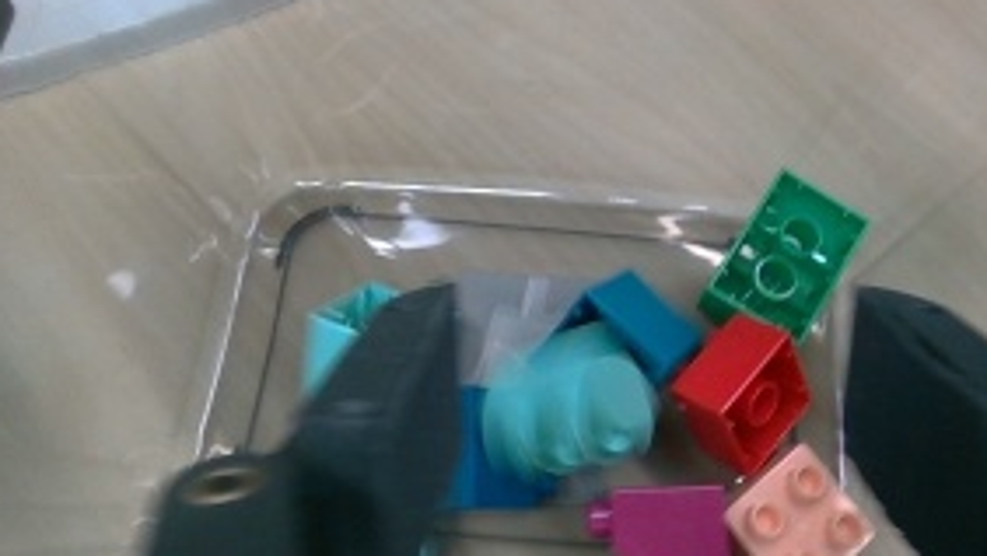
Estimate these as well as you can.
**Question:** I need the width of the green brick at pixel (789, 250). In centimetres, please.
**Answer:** 3.2cm

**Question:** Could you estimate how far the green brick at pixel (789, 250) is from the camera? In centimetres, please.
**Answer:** 22.9cm

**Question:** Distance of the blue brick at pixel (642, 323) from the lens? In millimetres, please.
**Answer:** 221mm

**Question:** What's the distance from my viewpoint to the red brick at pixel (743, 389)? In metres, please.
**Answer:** 0.203m

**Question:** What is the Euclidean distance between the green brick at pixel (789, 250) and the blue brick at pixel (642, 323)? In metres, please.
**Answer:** 0.050m

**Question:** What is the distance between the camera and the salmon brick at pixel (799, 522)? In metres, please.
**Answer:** 0.203m

